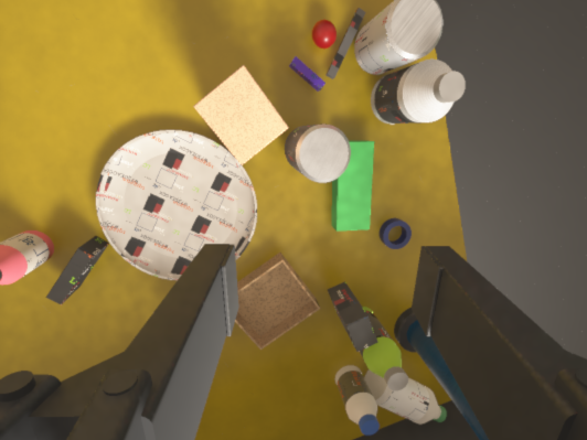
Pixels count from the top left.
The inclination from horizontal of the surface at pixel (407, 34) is 0 deg.
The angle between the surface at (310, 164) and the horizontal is 0 deg.
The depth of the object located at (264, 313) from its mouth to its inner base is 3 centimetres.
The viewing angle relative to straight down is 16 deg.
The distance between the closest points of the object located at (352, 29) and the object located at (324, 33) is 1 centimetre.
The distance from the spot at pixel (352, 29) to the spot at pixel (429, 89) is 16 centimetres.
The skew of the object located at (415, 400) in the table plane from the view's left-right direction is 34 deg.
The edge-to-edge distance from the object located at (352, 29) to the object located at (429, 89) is 6 centimetres.
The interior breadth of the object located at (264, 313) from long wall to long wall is 10 centimetres.
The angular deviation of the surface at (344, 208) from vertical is 90 deg.
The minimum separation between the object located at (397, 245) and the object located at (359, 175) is 3 centimetres.
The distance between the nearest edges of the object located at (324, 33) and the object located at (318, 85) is 3 centimetres.
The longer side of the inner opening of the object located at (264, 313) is 11 centimetres.
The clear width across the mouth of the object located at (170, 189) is 21 centimetres.
